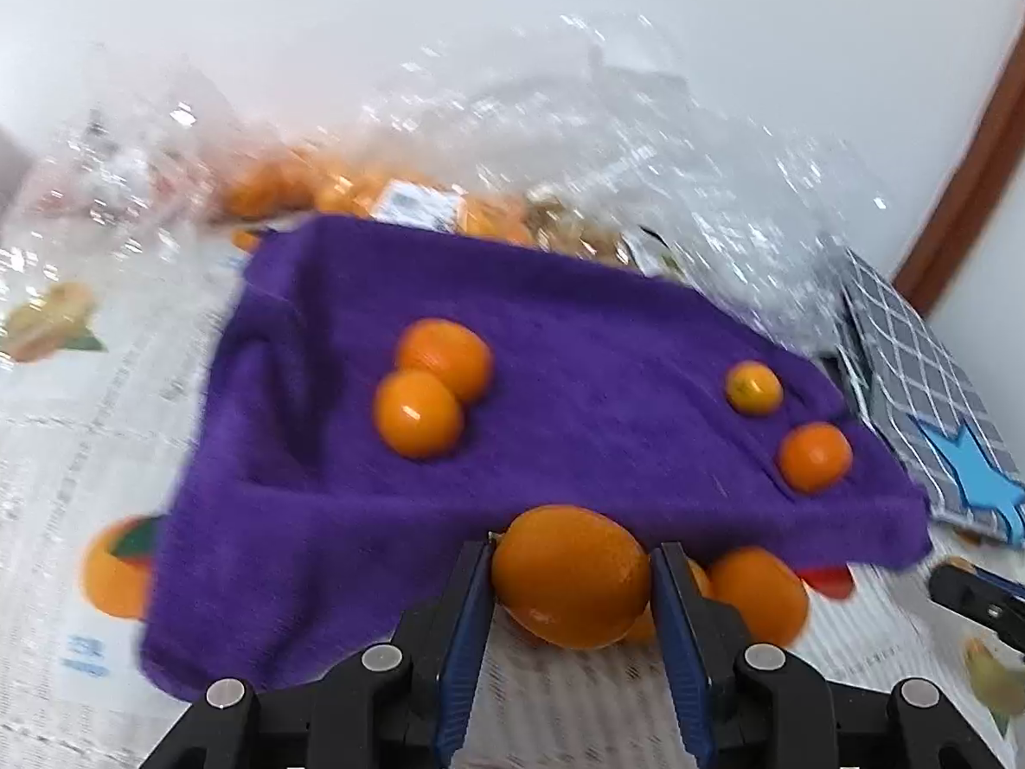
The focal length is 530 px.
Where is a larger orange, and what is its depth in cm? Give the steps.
Pixel: (572, 576)
Opposite edges: (508, 530), (634, 622)
Span in the image = √((634 − 508)² + (622 − 530)²) = 156 px
Physical span ≈ 3.5 cm
Distance from the camera = focal length × physical span / span in the image = 530 × 3.5 / 156 = 11.9 cm
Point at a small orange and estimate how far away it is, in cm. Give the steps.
Pixel: (418, 416)
Opposite edges: (418, 370), (418, 459)
Span in the image = 459 − 370 = 89 px
Physical span ≈ 3.3 cm
Distance from the camera = focal length × physical span / span in the image = 530 × 3.3 / 89 = 19.7 cm
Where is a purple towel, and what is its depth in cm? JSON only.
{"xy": [303, 537], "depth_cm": 12.2}
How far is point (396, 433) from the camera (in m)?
0.18
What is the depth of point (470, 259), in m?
0.30
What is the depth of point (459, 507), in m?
0.15
